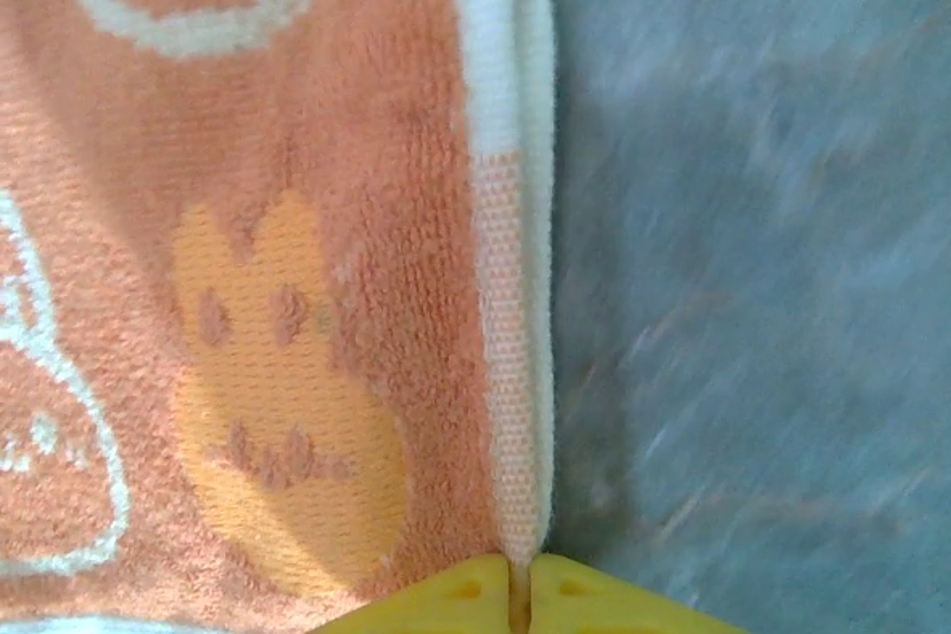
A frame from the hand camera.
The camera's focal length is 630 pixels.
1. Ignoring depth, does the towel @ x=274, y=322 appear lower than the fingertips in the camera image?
No.
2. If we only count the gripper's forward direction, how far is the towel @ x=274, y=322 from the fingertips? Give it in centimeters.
1.3 centimeters along the approach axis.
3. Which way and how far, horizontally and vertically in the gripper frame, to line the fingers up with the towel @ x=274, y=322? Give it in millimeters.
You'd move 36 millimeters to the left and 37 millimeters up.
